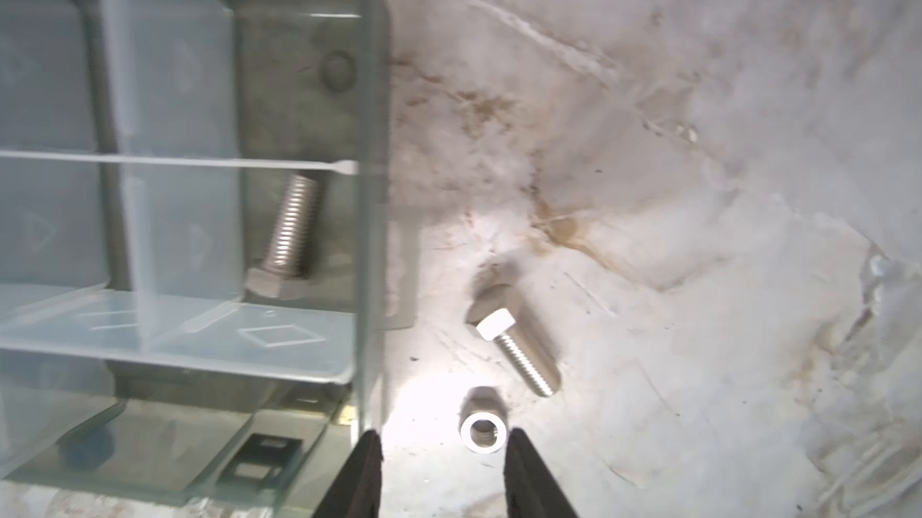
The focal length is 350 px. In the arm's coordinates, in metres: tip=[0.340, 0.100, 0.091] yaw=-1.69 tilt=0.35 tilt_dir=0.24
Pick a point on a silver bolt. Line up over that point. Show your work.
Silver bolt: pixel (490, 319)
Spot straight below the gripper: (461, 336)
Gap right in the picture ~ 0.014 m
Gap up in the picture ~ 0.017 m
Picture right, in the arm's axes = (cos(yaw), sin(yaw)) = (cos(-1.69), sin(-1.69)) = (-0.119, -0.993)
Picture up, in the arm's axes = (-sin(yaw), cos(yaw)) = (0.993, -0.119)
Move = gap right * picture right + gap up * picture up = 0.014 * (-0.119, -0.993) + 0.017 * (0.993, -0.119) = (0.015, -0.016) m
Target = tip + move = (0.340, 0.100) + (0.015, -0.016) = (0.355, 0.084) m
Length of the move = sqrt(0.015**2 + (-0.016)**2) = 0.022 m
Lined up to begin with (within 0.02 m)? 0.022 >= 0.02, so no
